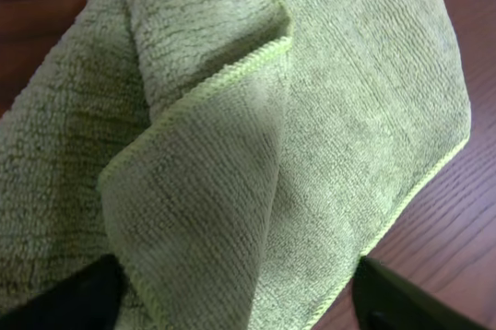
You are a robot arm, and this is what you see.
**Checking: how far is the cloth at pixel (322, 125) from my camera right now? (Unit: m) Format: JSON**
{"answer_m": 0.139}

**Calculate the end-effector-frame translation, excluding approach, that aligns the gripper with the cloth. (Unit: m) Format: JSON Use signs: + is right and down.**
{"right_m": 0.041, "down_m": -0.027}

